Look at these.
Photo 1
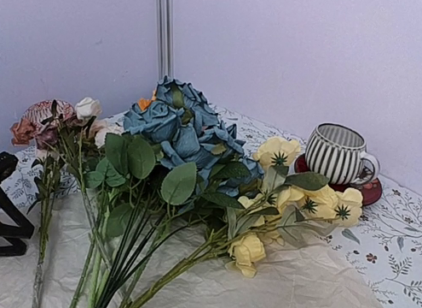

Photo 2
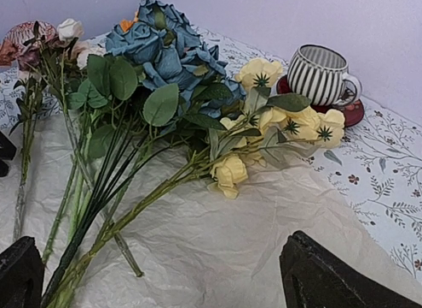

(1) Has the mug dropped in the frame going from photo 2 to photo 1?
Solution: yes
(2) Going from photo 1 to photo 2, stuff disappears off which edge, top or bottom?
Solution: top
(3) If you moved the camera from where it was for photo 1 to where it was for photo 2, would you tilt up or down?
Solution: down
